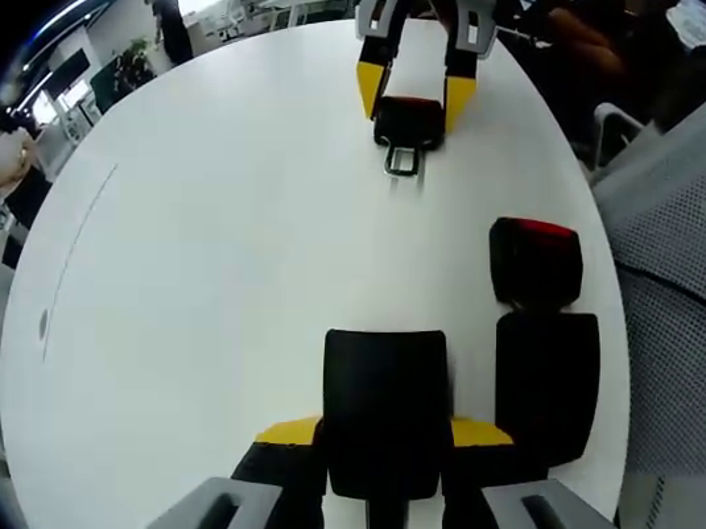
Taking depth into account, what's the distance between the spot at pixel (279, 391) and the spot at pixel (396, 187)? 13.9 centimeters
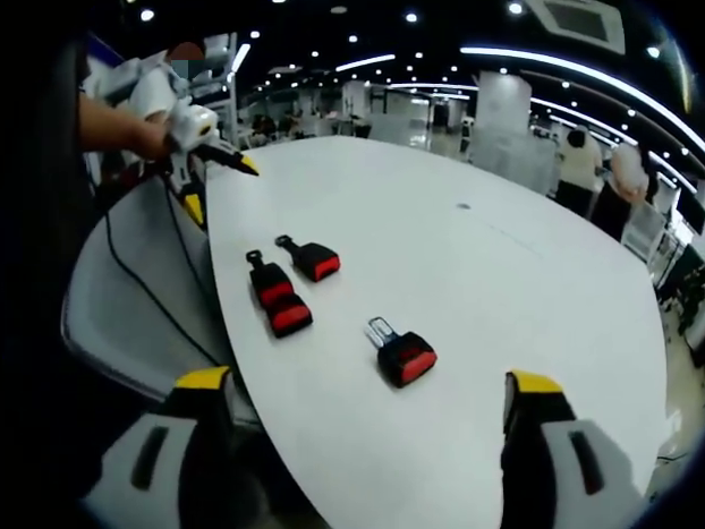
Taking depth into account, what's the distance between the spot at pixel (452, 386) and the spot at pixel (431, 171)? 89.3 centimeters
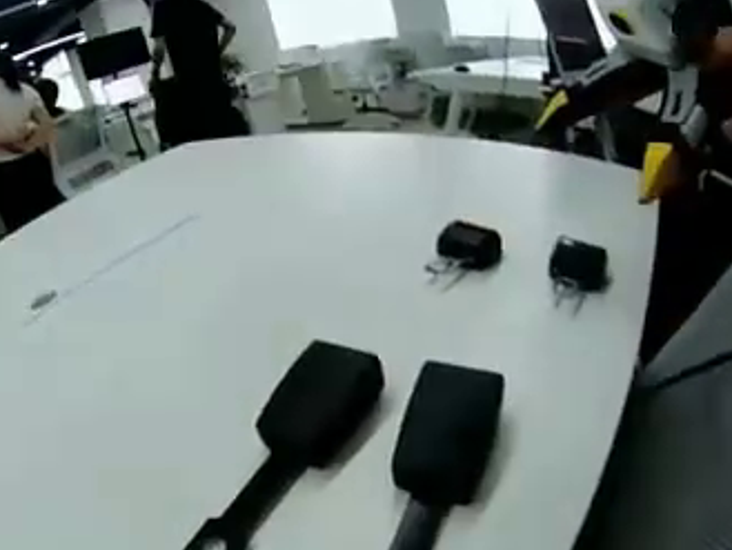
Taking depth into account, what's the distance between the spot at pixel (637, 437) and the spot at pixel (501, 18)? 402.1 centimeters
